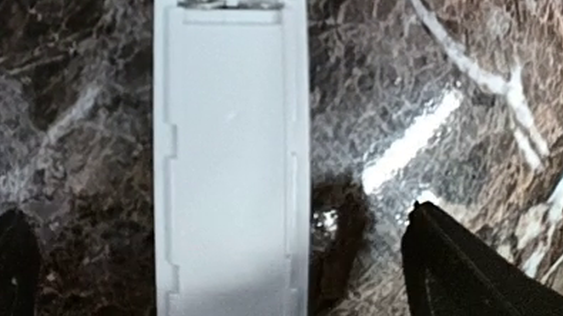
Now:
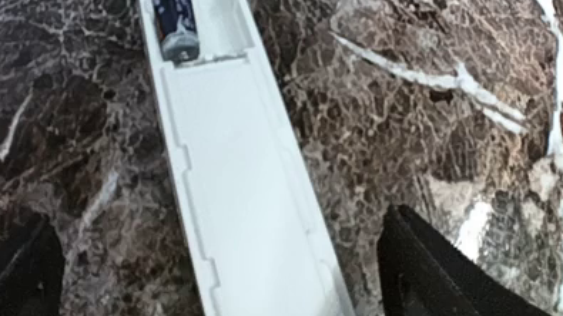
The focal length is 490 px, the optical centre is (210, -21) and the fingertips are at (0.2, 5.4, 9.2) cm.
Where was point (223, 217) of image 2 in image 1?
[197, 218]
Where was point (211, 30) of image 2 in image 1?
out of view
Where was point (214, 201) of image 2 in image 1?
[193, 197]
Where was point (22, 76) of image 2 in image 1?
out of view
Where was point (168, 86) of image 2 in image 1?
[170, 35]
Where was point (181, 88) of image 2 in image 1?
[187, 42]
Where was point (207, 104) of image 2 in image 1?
[214, 72]
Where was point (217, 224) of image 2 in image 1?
[188, 224]
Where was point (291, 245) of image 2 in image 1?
[266, 267]
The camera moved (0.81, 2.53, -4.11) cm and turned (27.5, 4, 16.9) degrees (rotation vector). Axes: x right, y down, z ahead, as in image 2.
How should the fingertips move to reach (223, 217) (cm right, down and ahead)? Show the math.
Same point in image 1: (197, 218)
Lens distortion: noticeable, but triangulation still works here
Corrected for the turn = (197, 218) rotated by (-27.5, -4, -16.9) degrees = (300, 630)
Disparity in y = 630 - 217 = 413 px
Pixels from centre = 630 - (-21) = 651 px
Depth = (focal length * move down - pixels from centre * move ahead) / disparity = (490 * 2.53 - 651 * (-4.11)) / 413 = (1239.7 - (-2675.61)) / 413 = 3915.31 / 413 = 9.5 cm
Right of the camera ≈ 0.3 cm
Down from the camera ≈ 5.0 cm
Offset = (right, down, depth) - fingertips = (0.3, 5.0, 9.5) - (0.2, 5.4, 9.2) = (0.1, -0.4, 0.3) cm
Between the fingers? yes
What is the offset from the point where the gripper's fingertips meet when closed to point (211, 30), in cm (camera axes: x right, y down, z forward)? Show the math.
Same point in image 1: out of view, so can't triangulate
Estimated depth ≈ 13.1 cm
Right of the camera = (x - centre x) * depth / focal length = (211 - 210) * 13.1 / 490 = 0.0 cm
Down from the camera = (y - centre y) * depth / focal length = (30 - (-21)) * 13.1 / 490 = 1.4 cm
Offset = (right, down, depth) - fingertips = (0.0, 1.4, 13.1) - (0.2, 5.4, 9.2) = (-0.2, -4.0, 3.9) cm
Between the fingers? no
